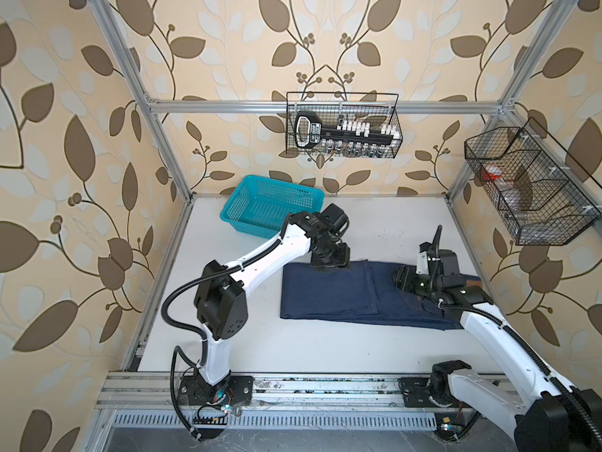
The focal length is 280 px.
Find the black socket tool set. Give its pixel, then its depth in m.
(343, 137), 0.860 m
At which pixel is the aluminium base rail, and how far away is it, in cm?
(129, 402), 73.9 cm
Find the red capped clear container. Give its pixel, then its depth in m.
(494, 172), 0.823 m
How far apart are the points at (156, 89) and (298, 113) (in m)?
0.493
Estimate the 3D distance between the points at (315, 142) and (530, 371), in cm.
74.0
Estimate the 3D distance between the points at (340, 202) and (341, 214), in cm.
60.1
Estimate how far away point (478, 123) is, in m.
1.000
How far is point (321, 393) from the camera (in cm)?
76.4
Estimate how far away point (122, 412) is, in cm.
72.8
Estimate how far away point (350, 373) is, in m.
0.786
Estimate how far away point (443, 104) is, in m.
0.934
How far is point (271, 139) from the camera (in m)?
1.032
